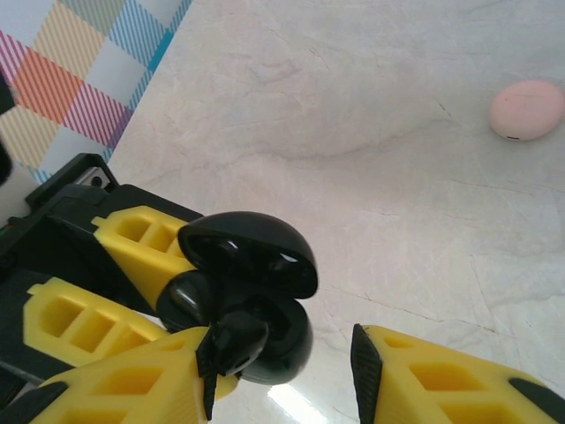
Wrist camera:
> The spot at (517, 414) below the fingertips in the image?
Yes.
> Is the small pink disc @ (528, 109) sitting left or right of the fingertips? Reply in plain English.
It's right for the small pink disc @ (528, 109).
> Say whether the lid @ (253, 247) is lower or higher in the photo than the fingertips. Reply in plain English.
The lid @ (253, 247) is higher in the photo.
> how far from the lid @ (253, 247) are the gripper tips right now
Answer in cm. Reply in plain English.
My estimate: 2.7 centimeters.
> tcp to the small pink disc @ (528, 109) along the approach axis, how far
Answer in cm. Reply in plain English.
Still 21.1 centimeters.
